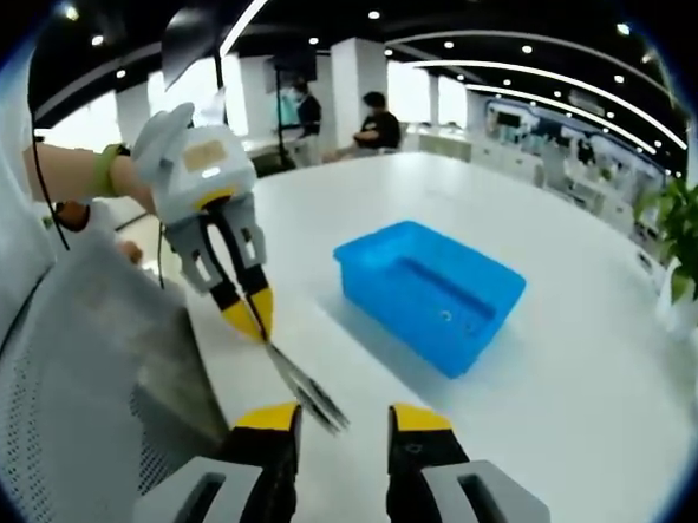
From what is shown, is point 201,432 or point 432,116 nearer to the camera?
point 201,432

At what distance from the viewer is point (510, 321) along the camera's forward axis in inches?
8.99

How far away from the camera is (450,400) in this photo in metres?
0.163

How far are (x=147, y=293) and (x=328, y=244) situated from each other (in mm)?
260

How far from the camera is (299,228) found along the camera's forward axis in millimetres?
426

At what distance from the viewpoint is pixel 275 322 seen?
9.54 inches

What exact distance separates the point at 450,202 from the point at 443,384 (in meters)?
0.455

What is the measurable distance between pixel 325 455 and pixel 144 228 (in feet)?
12.202

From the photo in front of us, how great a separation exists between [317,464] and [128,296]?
23.8cm

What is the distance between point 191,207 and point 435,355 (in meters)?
0.210

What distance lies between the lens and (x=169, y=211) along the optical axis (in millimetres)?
123

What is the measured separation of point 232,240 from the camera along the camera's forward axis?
0.194 meters

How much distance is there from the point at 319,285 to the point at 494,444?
0.246 metres

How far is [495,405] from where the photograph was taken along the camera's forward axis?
15.2 cm

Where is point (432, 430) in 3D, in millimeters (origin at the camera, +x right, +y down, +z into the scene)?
(30, 58, 69)

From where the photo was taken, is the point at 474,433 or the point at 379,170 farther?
the point at 379,170

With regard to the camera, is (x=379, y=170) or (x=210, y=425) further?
(x=379, y=170)

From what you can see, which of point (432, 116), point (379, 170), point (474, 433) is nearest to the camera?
point (474, 433)

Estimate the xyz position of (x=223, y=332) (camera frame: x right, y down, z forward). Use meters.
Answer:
(-0.131, 0.072, 0.229)

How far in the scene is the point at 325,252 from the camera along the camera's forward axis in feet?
1.168

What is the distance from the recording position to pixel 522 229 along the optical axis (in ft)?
1.401

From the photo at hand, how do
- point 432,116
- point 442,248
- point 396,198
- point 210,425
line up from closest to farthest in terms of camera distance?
point 210,425
point 442,248
point 396,198
point 432,116

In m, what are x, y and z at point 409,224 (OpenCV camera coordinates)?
(0.075, -0.046, 0.305)
